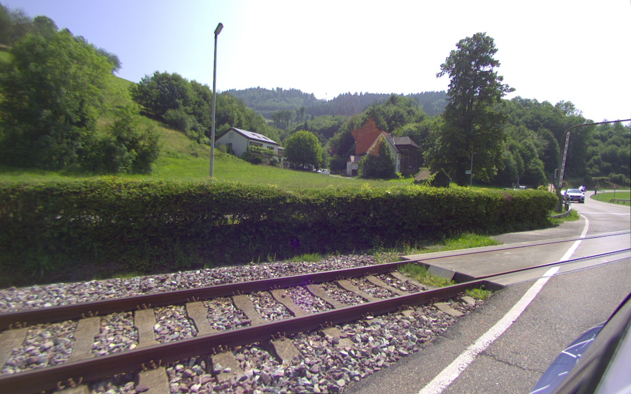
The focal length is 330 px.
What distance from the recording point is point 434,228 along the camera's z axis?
10.1m

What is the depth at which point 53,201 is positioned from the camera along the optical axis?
5630 mm

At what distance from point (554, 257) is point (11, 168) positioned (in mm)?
46448

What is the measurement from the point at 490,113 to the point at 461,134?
355 inches

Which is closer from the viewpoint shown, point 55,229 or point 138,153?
point 55,229

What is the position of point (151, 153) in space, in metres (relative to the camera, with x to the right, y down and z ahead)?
(-22.83, -5.46, 46.43)

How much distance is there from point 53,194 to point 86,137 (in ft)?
146

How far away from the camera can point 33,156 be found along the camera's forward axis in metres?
35.4

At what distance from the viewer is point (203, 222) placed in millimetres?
7204

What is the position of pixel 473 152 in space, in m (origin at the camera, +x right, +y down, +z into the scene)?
(28.24, -6.89, 56.66)

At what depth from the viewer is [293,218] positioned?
8841 millimetres

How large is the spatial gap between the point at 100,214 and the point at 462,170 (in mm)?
63721

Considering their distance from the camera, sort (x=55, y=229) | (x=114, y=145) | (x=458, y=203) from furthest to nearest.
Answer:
(x=114, y=145) → (x=458, y=203) → (x=55, y=229)

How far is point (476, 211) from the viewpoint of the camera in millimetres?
11105

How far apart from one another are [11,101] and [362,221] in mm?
43427

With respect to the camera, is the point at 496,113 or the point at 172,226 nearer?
the point at 172,226

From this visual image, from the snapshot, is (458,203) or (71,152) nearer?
(458,203)

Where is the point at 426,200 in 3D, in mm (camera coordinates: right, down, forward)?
(3385, 193, 9614)

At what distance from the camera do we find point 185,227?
7.16m

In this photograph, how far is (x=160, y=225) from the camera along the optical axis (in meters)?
6.45

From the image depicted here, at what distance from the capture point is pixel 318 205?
7.99m

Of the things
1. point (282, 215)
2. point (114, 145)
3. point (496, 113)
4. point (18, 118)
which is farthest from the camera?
point (496, 113)

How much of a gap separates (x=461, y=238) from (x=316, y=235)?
4433 millimetres
